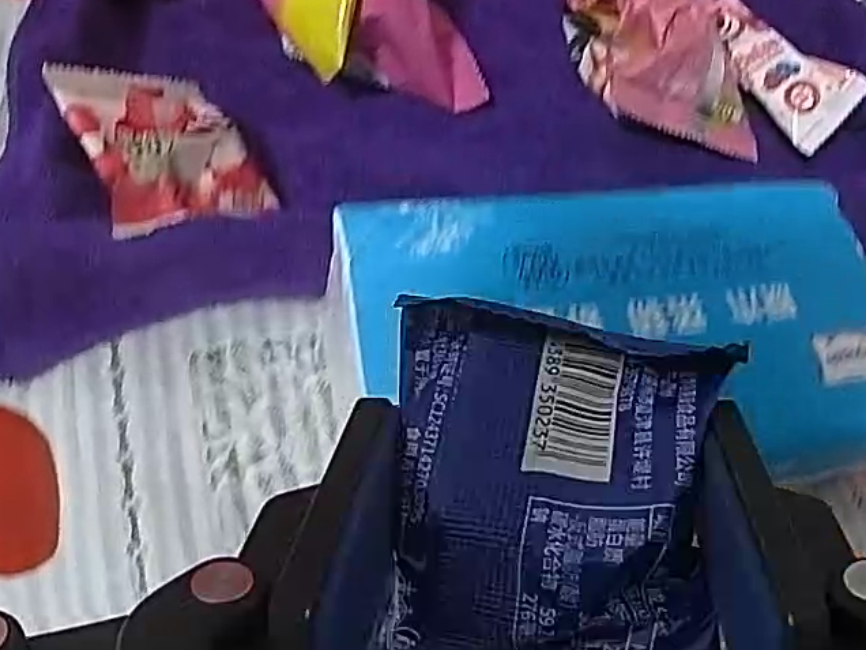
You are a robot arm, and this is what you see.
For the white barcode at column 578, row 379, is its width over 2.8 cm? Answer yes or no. no
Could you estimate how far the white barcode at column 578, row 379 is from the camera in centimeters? 12 cm
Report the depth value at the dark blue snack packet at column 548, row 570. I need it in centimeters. 10 cm
